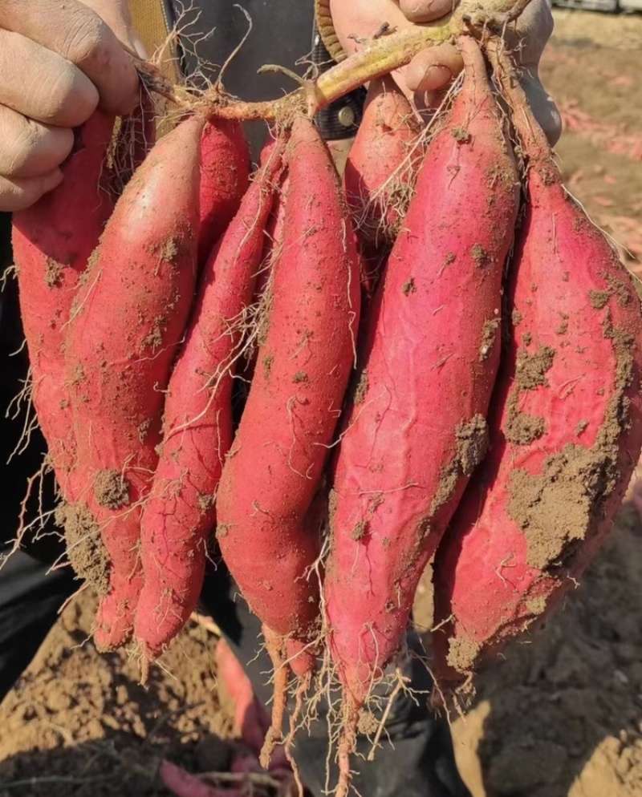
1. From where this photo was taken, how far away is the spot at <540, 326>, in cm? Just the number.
42.8
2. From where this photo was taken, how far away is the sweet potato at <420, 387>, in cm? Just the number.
42.4
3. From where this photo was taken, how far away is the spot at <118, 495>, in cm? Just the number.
47.3
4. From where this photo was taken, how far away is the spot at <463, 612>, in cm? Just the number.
46.2
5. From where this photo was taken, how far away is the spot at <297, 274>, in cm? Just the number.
42.3
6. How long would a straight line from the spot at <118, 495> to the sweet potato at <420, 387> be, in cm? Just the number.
14.0
